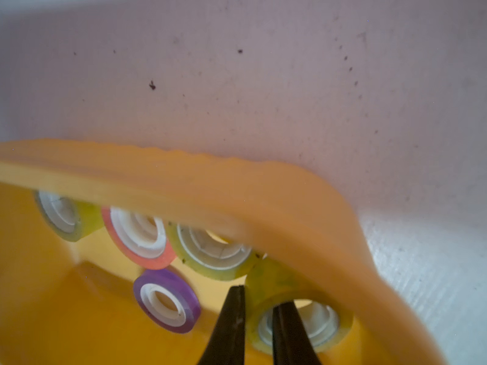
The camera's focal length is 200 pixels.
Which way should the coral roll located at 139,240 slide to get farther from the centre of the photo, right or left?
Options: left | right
left
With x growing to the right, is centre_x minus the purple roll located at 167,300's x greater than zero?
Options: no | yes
yes
